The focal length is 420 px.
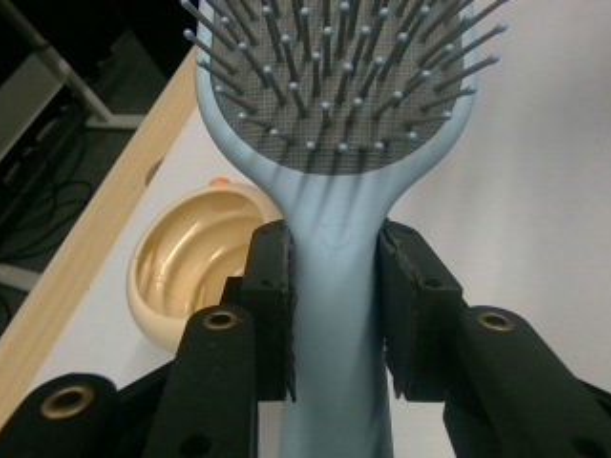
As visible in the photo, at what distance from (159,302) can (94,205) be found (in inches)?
11.13

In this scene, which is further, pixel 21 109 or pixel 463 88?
pixel 21 109

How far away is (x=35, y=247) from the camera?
4.979 feet

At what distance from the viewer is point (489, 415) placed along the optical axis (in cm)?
5.6

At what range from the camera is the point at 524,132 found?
12.48 inches

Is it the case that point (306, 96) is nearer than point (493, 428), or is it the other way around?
point (493, 428)

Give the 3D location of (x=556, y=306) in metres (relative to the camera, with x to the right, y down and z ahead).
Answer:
(0.148, 0.046, 0.247)

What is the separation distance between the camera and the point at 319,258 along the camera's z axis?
0.094m

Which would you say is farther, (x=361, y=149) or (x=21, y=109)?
(x=21, y=109)

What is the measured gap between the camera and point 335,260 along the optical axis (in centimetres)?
9.3

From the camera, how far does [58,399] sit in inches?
2.25

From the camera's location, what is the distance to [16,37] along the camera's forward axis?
1.452 m

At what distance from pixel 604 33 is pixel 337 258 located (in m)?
0.383

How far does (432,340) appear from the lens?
0.075m

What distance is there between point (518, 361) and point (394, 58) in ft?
0.206

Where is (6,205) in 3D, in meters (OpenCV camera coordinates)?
(-1.265, -0.101, 1.712)

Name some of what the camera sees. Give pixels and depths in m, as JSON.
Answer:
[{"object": "handle", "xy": [335, 287], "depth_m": 0.093}]

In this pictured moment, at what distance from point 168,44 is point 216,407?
1633 mm
